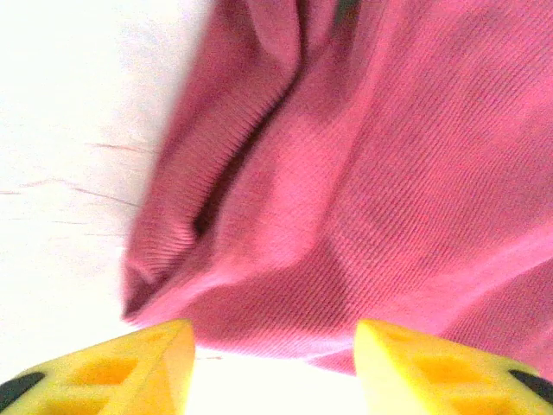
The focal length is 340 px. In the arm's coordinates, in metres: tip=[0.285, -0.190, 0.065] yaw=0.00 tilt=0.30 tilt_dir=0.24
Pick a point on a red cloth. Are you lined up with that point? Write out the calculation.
Red cloth: at (363, 173)
Where the gripper would land: (248, 278)
Offset right in the picture: about 0.041 m
Offset up in the picture: about 0.035 m
Picture right, in the arm's axes = (cos(yaw), sin(yaw)) = (cos(0.00), sin(0.00)) = (1.000, 0.000)
Picture up, in the arm's axes = (-sin(yaw), cos(yaw)) = (0.000, 1.000)
Move = offset right * picture right + offset up * picture up = 0.041 * (1.000, 0.000) + 0.035 * (0.000, 1.000) = (0.041, 0.035) m
Target = tip + move = (0.285, -0.190) + (0.041, 0.035) = (0.326, -0.155) m
Distance to move = sqrt(0.041^2 + 0.035^2) = 0.054 m
Lined up (within 0.02 m)? 0.054 >= 0.02, so no
